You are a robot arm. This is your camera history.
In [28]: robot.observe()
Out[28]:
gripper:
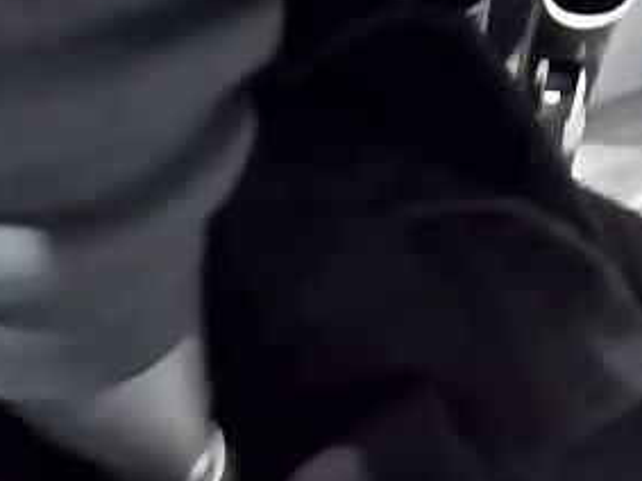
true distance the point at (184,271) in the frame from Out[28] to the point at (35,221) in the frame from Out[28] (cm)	1.6
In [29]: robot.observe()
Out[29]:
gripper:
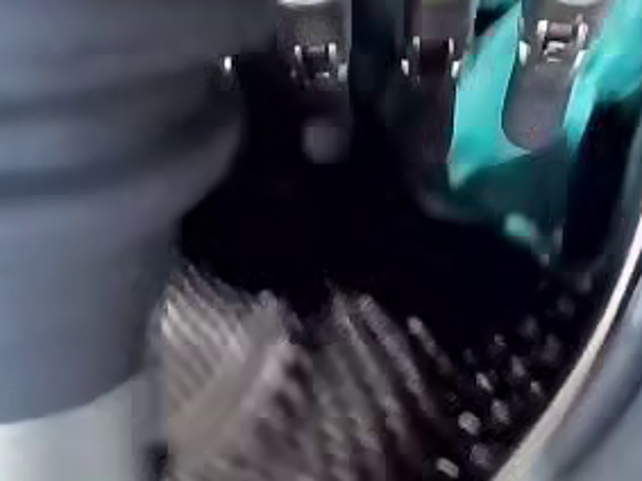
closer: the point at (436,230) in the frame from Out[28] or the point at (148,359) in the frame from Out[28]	point at (148,359) in the frame from Out[28]
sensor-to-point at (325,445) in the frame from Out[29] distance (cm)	14.2
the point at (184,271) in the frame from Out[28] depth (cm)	7.0
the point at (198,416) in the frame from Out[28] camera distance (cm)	8.3
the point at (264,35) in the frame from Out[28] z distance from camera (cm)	6.3
